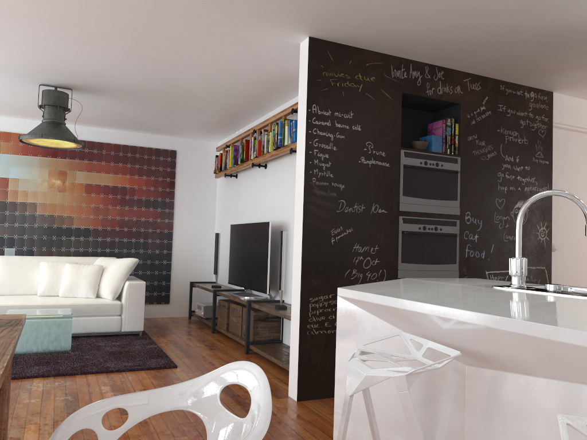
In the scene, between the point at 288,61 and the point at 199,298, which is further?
the point at 199,298

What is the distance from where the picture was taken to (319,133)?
3549 millimetres

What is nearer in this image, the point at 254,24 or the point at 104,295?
the point at 254,24

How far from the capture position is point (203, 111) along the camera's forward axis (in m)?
5.66

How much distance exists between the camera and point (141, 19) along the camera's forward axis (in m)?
3.36

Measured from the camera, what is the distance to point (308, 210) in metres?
3.50

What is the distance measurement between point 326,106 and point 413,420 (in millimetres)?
2583

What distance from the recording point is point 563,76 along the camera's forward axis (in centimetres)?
417

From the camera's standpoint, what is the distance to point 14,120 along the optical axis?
20.6 ft

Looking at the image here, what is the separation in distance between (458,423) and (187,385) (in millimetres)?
888

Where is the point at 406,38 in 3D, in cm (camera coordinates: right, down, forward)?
(78, -126, 352)

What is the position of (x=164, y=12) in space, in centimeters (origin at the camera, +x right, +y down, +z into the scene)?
(-82, -133, 324)

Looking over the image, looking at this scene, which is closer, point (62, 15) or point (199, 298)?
point (62, 15)

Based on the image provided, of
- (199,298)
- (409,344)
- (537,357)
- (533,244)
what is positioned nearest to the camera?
(537,357)

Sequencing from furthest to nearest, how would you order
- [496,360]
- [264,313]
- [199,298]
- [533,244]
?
[199,298]
[264,313]
[533,244]
[496,360]

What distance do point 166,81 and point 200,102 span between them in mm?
698

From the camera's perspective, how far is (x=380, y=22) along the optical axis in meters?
3.28

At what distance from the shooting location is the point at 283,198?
515 centimetres

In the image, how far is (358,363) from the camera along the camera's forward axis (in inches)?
60.6

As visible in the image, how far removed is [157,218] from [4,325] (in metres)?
5.28

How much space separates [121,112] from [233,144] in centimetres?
136

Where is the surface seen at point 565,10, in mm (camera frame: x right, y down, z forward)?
(1623, -1254, 3034)

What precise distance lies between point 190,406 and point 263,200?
423 centimetres
